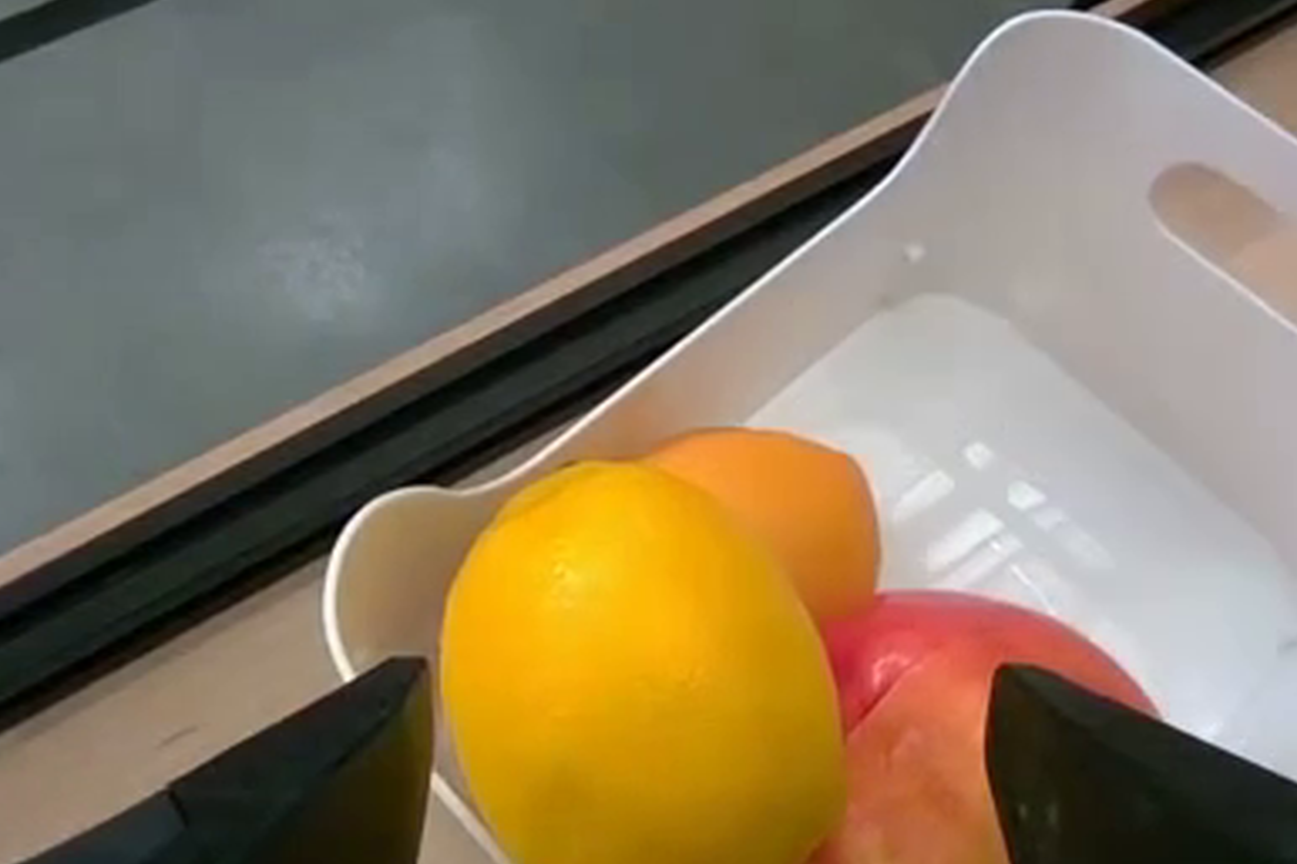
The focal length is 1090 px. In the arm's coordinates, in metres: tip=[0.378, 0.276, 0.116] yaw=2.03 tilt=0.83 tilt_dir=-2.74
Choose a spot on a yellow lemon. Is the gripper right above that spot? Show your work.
Yellow lemon: pixel (643, 707)
Going straight down, the gripper lands at: (662, 780)
Error right in the picture: about -0.002 m
Error up in the picture: about 0.008 m
Picture right, in the arm's axes = (cos(yaw), sin(yaw)) = (cos(2.03), sin(2.03)) = (-0.443, 0.896)
Picture up, in the arm's axes = (-sin(yaw), cos(yaw)) = (-0.896, -0.443)
Move = error right * picture right + error up * picture up = -0.002 * (-0.443, 0.896) + 0.008 * (-0.896, -0.443) = (-0.006, -0.005) m
Goal = tip + move = (0.378, 0.276) + (-0.006, -0.005) = (0.372, 0.271) m
Distance to move = sqrt((-0.006)^2 + (-0.005)^2) = 0.008 m
Lined up (within 0.02 m)? 0.008 < 0.02, so yes
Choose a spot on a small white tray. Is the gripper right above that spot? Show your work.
Small white tray: pixel (1251, 556)
Going straight down, the gripper lands at: (662, 780)
Error right in the picture: about 0.156 m
Error up in the picture: about 0.080 m
Picture right, in the arm's axes = (cos(yaw), sin(yaw)) = (cos(2.03), sin(2.03)) = (-0.443, 0.896)
Picture up, in the arm's axes = (-sin(yaw), cos(yaw)) = (-0.896, -0.443)
Move = error right * picture right + error up * picture up = 0.156 * (-0.443, 0.896) + 0.080 * (-0.896, -0.443) = (-0.141, 0.104) m
Goal = tip + move = (0.378, 0.276) + (-0.141, 0.104) = (0.237, 0.380) m
Distance to move = sqrt((-0.141)^2 + 0.104^2) = 0.175 m
Lined up (within 0.02 m)? 0.175 >= 0.02, so no
